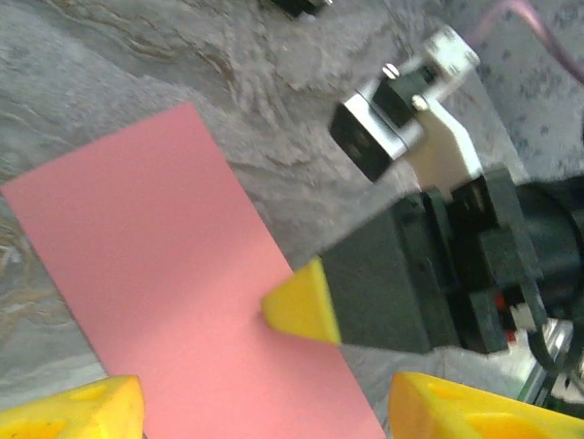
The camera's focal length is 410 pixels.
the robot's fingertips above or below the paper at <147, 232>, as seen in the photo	below
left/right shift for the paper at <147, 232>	left: 6 cm
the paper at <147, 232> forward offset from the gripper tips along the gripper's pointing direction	12 cm
